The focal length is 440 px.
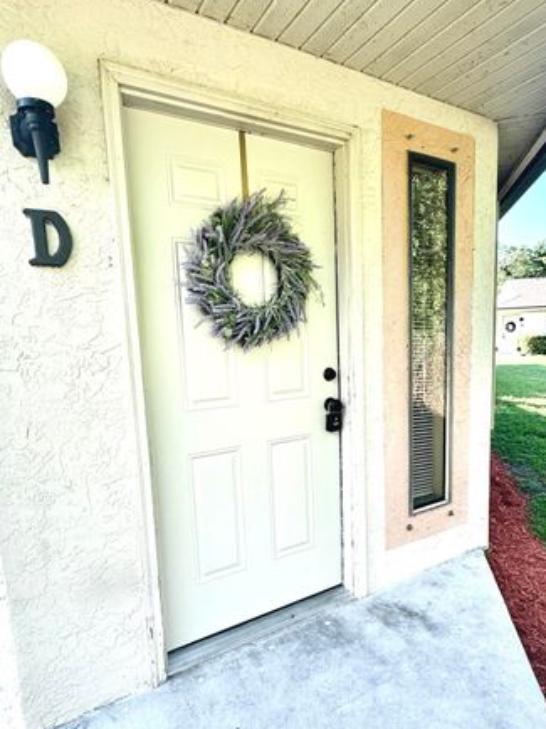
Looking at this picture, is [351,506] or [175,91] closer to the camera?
[175,91]

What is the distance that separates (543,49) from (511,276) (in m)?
40.4

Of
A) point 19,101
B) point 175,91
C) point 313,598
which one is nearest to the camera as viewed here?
point 19,101

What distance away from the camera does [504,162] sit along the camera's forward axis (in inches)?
143

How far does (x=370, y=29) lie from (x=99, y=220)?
4.23ft

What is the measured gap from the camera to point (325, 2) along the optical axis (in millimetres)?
1661

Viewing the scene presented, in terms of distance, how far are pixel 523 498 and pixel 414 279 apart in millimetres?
2525

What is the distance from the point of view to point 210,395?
1877 millimetres

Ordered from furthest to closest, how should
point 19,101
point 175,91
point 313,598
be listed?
point 313,598, point 175,91, point 19,101

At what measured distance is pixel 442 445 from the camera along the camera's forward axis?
2.51 metres

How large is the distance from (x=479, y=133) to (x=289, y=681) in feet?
9.53

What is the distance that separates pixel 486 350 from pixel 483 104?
133 cm

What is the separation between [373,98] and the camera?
7.08 ft

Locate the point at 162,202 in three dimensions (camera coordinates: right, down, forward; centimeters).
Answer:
(-43, -62, 178)

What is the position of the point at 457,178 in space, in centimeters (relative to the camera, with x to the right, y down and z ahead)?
(101, -100, 248)

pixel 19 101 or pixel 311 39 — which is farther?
pixel 311 39

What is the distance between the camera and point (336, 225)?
2162 millimetres

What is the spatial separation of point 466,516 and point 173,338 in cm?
202

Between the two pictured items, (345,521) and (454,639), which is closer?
(454,639)

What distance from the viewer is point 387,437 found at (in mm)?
2262

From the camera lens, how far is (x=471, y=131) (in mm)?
2535

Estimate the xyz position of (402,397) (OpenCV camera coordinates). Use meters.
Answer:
(0.69, 0.18, 2.31)

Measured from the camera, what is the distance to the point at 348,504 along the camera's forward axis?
7.11 ft
